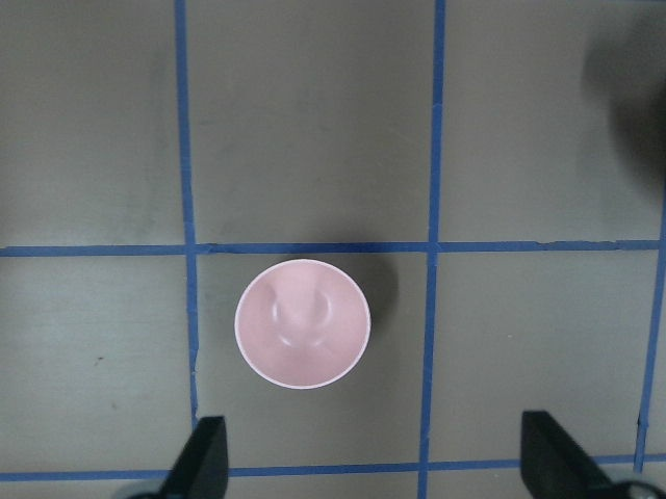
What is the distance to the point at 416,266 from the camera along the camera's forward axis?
47.8 centimetres

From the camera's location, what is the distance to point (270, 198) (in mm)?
461

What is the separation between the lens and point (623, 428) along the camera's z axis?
0.517m

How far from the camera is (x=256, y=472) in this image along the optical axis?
0.508 meters

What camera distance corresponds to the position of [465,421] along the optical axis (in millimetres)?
508

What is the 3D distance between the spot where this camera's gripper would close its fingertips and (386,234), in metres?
0.322

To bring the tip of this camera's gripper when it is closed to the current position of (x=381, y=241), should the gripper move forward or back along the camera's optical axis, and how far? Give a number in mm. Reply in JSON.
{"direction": "forward", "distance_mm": 312}

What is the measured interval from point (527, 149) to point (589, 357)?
0.743 ft

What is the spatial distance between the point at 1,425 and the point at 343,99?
472 mm

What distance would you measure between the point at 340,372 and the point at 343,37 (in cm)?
30.5

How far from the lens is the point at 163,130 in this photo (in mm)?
445

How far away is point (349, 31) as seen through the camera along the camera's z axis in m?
0.438

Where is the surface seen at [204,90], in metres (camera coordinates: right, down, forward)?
(-0.119, -0.147, 0.441)

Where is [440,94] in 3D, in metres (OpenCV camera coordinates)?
(0.099, -0.147, 0.451)

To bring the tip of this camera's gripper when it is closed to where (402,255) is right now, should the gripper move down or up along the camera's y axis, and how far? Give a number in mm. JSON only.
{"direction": "up", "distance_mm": 54}

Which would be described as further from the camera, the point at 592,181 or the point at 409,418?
the point at 409,418

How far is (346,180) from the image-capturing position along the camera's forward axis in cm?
46.1

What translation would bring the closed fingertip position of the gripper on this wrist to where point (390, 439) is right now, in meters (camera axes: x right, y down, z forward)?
(0.047, 0.140, 0.348)

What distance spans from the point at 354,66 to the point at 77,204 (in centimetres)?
28.9

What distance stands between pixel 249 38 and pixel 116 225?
21.3 cm

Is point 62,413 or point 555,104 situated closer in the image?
point 555,104

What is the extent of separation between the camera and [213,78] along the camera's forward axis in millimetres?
440

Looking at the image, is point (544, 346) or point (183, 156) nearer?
point (183, 156)

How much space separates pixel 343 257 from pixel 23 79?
0.334 m

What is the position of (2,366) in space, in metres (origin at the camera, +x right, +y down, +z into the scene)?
(-0.328, 0.114, 0.475)
